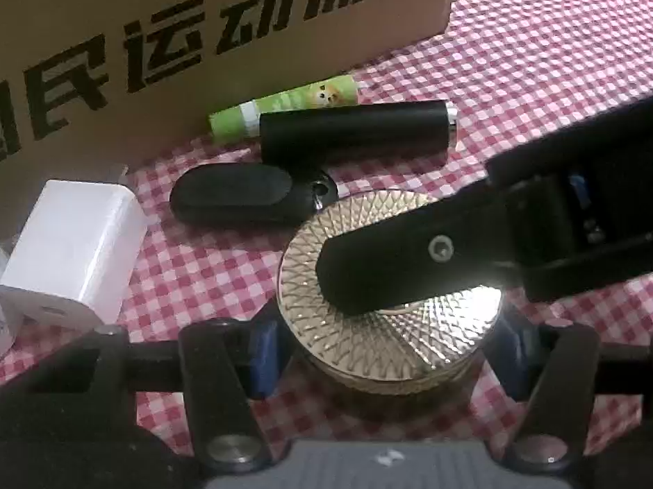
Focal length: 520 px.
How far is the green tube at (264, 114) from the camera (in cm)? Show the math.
Physical span ≈ 7.0 cm
Opposite edges: (210, 132), (357, 85)
Span in the image = √((357 - 210)² + (132 - 85)²) = 154 px
Depth = focal length · physical span / span in the image = 520 · 7.0 / 154 = 23.6 cm
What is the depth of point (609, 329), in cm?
17.4
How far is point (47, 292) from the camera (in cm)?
14.7
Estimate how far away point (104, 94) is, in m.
0.181
